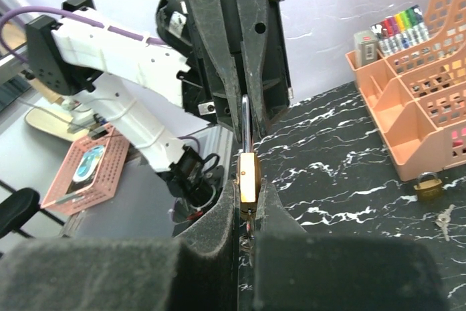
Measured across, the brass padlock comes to 3.7 cm.
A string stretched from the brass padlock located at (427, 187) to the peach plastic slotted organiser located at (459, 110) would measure 16.4 cm.
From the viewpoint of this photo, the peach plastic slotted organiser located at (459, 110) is 48.4 cm away.
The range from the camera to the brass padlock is 42.0 cm.
